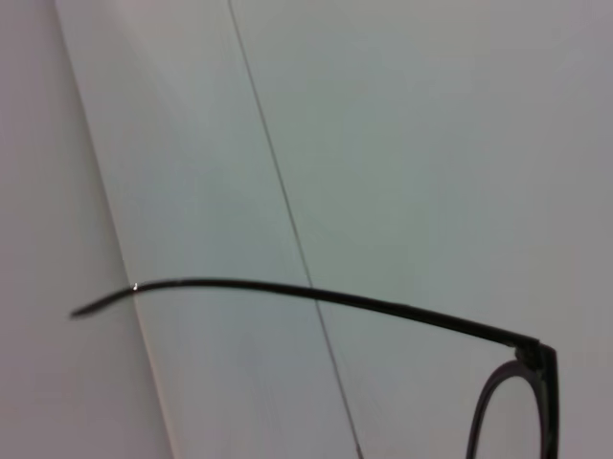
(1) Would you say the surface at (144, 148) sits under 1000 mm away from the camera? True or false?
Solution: true
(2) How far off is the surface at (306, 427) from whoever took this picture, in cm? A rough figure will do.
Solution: 59 cm
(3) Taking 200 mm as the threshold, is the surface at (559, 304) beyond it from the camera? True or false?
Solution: true
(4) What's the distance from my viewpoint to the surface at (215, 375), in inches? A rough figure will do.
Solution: 28 in
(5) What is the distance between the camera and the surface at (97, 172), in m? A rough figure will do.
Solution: 0.85 m
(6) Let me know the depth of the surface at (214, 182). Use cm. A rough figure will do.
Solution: 65 cm
